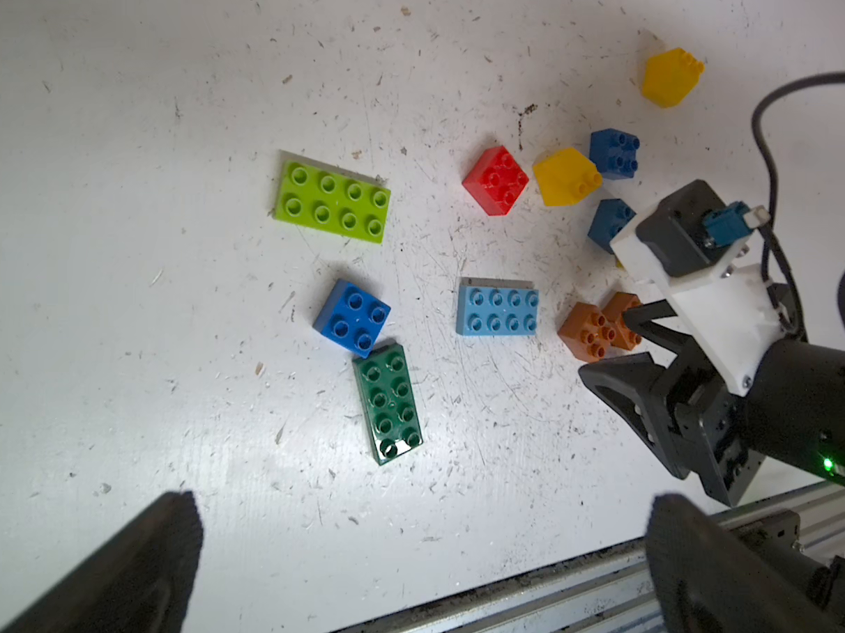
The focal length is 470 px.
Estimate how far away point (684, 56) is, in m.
0.374
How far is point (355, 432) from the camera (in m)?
0.287
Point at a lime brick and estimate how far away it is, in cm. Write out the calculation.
Position in the image: (333, 200)
Edge pixels: (278, 186), (387, 214)
Span in pixels = sqrt((387 - 278)**2 + (214 - 186)**2) = 113 px
Actual span ~ 6.3 cm
Depth = focal length * actual span / span in pixels = 470 * 6.3 / 113 = 26.2 cm
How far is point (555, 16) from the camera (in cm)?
34.8
